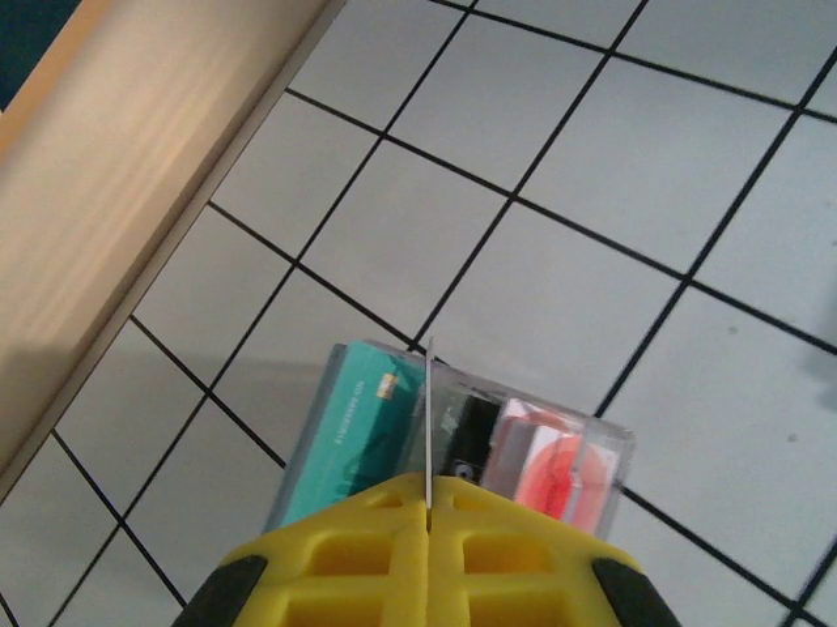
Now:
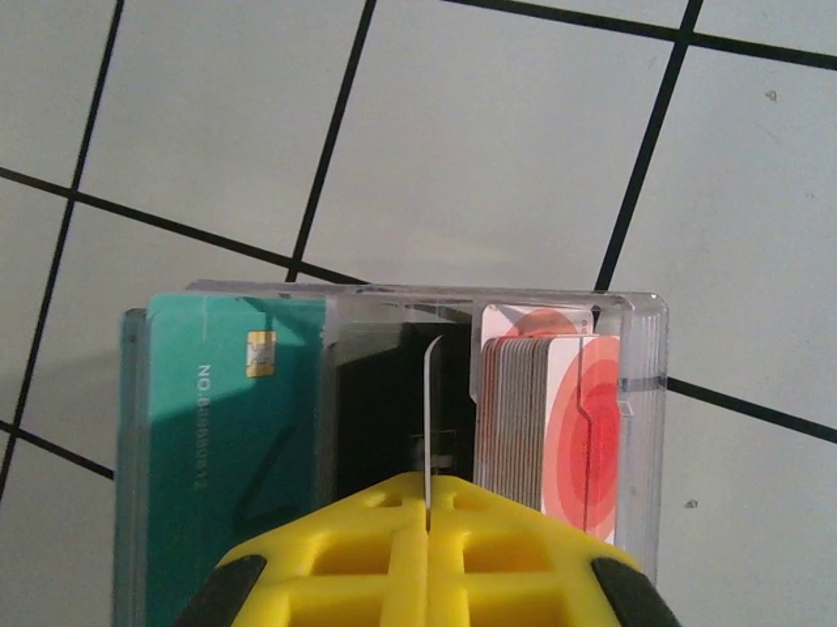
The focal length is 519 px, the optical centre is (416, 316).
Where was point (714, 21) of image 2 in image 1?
[707, 276]
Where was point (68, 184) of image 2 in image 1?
[295, 256]
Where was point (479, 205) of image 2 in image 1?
[535, 343]
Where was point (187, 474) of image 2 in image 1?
[335, 433]
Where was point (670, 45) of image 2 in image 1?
[677, 282]
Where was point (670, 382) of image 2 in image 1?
[625, 489]
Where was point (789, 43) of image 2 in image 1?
[749, 302]
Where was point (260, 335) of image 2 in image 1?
[390, 376]
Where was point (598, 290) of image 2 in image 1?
[593, 416]
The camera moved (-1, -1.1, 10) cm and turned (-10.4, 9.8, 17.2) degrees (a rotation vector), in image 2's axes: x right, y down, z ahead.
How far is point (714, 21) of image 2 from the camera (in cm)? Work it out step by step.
Same point in image 1: (707, 276)
Lens distortion: small
With the camera's turn undone = (707, 276) rotated by (10.4, -9.8, -17.2) degrees = (573, 117)
Disparity in x = 573 - 714 = -141 px
Pixels from centre = 573 - 416 = 157 px
Depth = (focal length * move right - pixels from centre * move ahead) / disparity = (519 * (-1) - 157 * 10) / (-141) = (-519 - 1570) / (-141) = -2089 / (-141) = 14.8 cm
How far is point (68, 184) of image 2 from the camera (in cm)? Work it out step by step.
Same point in image 1: (295, 256)
Lens distortion: small
With the camera's turn undone = (295, 256) rotated by (10.4, -9.8, -17.2) degrees = (163, 209)
Disparity in x = 163 - 68 = 95 px
Pixels from centre = 163 - 416 = -253 px
Depth = (focal length * move right - pixels from centre * move ahead) / disparity = (519 * (-1) - (-253) * 10) / 95 = (-519 - (-2530)) / 95 = 2011 / 95 = 21.2 cm
